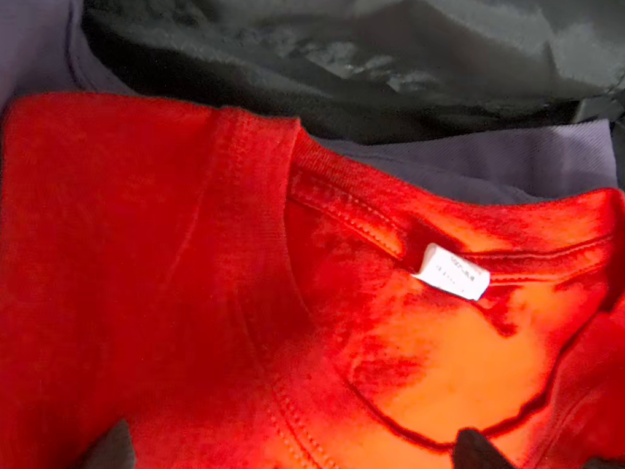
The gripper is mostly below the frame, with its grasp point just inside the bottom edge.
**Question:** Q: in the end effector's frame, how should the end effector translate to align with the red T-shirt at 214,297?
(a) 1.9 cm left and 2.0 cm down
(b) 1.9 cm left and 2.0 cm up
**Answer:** b

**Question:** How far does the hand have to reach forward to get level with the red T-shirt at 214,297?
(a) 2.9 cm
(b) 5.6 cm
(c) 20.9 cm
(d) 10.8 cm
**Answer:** a

